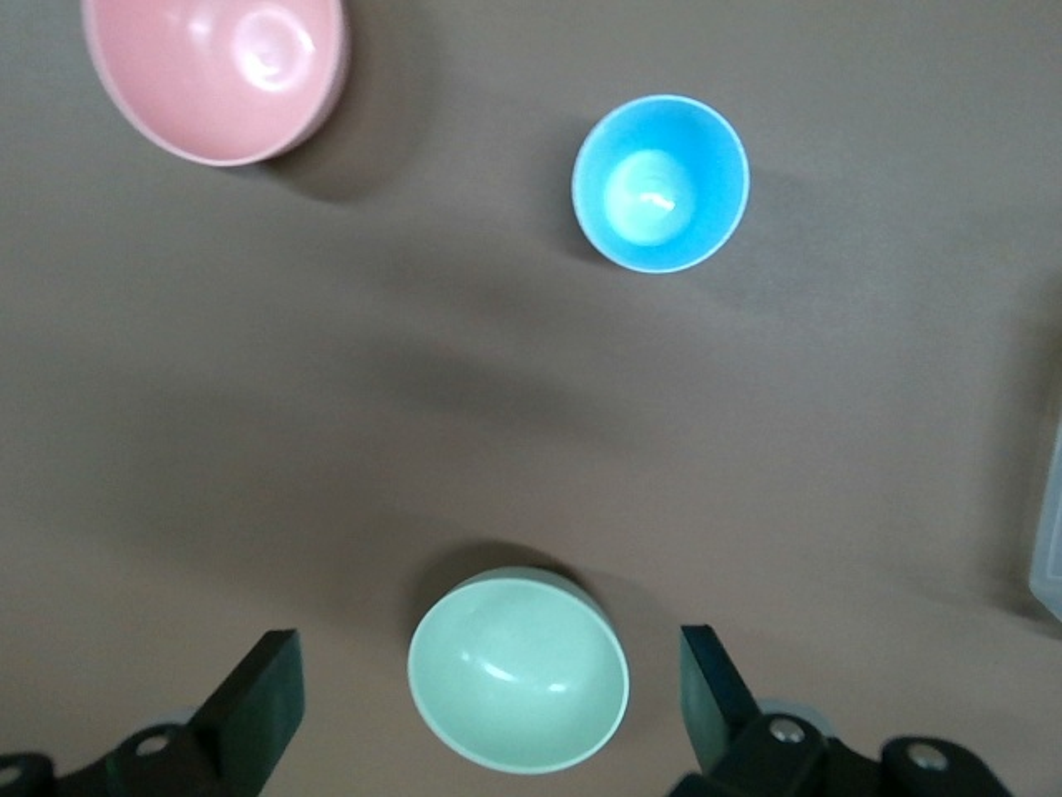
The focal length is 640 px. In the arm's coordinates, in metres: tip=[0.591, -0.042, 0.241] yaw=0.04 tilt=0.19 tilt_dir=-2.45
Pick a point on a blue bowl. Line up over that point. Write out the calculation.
Blue bowl: at (661, 166)
Spot straight below the gripper: (570, 409)
Gap right in the picture ~ 0.051 m
Gap up in the picture ~ 0.139 m
Picture right, in the arm's axes = (cos(yaw), sin(yaw)) = (cos(0.04), sin(0.04)) = (0.999, 0.040)
Picture up, in the arm's axes = (-sin(yaw), cos(yaw)) = (-0.040, 0.999)
Move = gap right * picture right + gap up * picture up = 0.051 * (0.999, 0.040) + 0.139 * (-0.040, 0.999) = (0.045, 0.141) m
Goal = tip + move = (0.591, -0.042) + (0.045, 0.141) = (0.636, 0.099) m
Length of the move = sqrt(0.045**2 + 0.141**2) = 0.148 m
Lined up before moving (within 0.02 m)? 0.148 >= 0.02, so no
